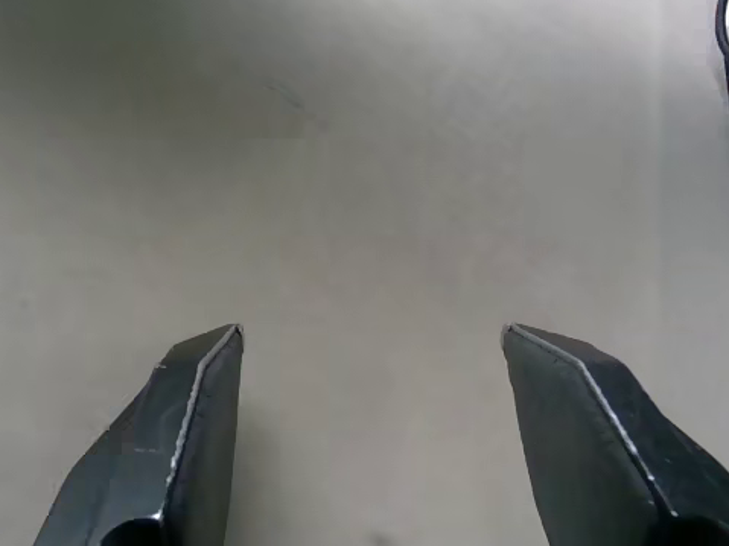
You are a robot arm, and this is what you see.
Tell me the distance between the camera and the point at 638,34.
0.325 meters.
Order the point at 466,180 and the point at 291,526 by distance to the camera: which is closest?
The point at 291,526.
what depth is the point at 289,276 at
0.126 meters.
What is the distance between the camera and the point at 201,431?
0.067 meters.
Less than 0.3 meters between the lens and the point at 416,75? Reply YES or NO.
YES.
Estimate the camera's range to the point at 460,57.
0.213 meters.
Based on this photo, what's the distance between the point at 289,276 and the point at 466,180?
0.076 meters.
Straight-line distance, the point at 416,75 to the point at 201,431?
0.154 meters.
